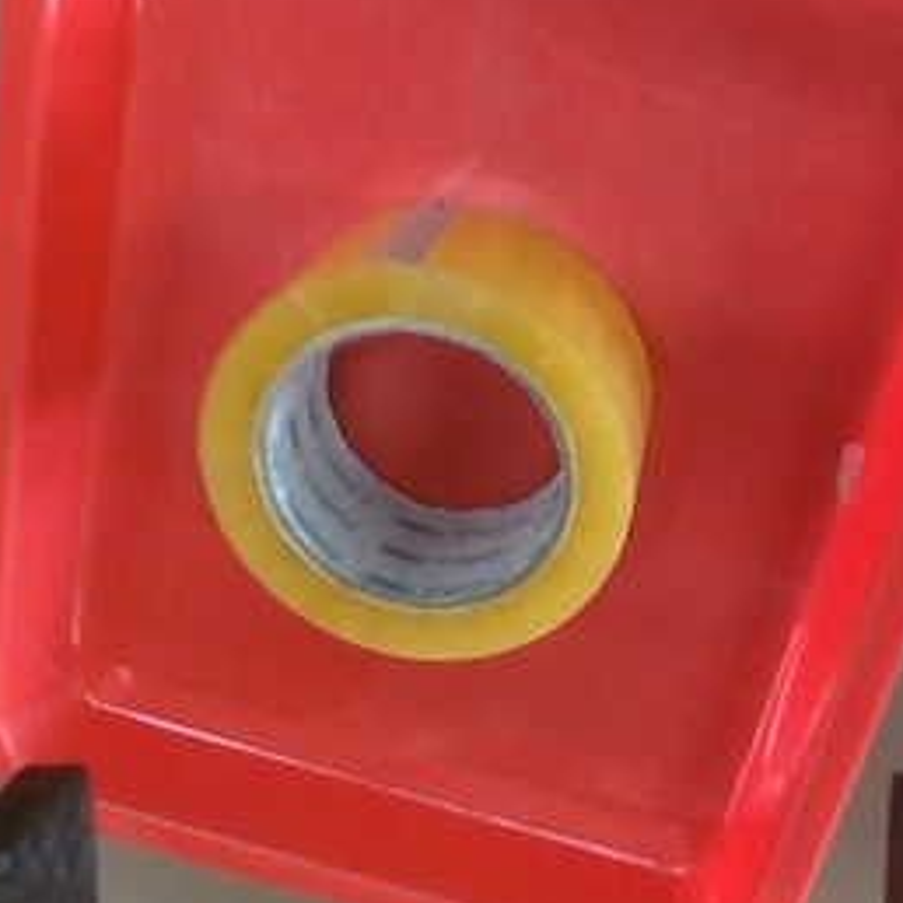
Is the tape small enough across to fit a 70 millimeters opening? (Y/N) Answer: N
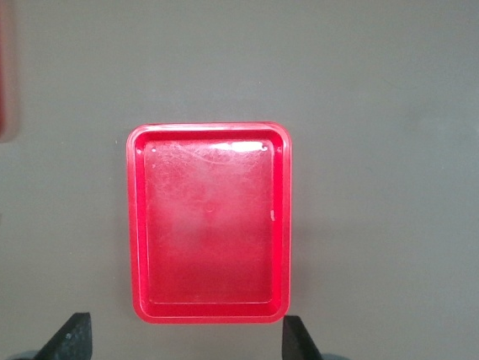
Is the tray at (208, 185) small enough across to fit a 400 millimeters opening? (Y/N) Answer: Y
